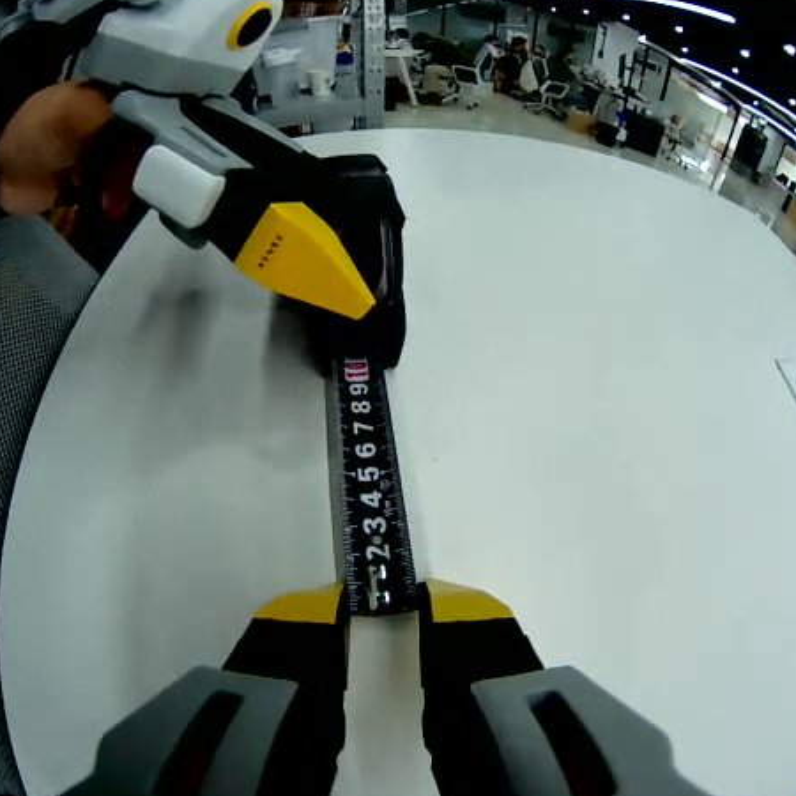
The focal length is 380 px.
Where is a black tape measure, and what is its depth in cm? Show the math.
Position in the image: (370, 517)
Edges: (332, 491), (401, 481)
Size in pixels = √((401 − 332)² + (491 − 481)²) = 70 px
True size ≈ 2.5 cm
Distance from the camera = focal length × true size ÷ size in pixels = 380 × 2.5 ÷ 70 = 13.6 cm
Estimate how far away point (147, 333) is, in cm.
20.2
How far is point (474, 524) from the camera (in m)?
0.14
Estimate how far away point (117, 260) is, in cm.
25.9
